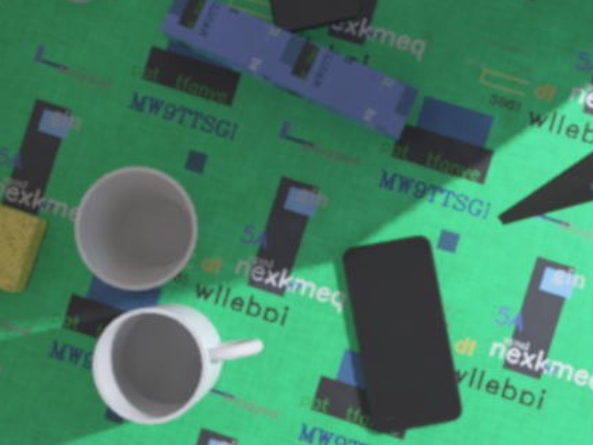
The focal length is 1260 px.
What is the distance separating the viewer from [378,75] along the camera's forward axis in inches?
37.56

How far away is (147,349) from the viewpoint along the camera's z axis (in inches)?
39.22

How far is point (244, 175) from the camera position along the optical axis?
39.41 inches

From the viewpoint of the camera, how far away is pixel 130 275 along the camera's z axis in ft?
3.080

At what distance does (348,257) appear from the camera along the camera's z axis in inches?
38.85

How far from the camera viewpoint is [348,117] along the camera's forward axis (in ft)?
3.221
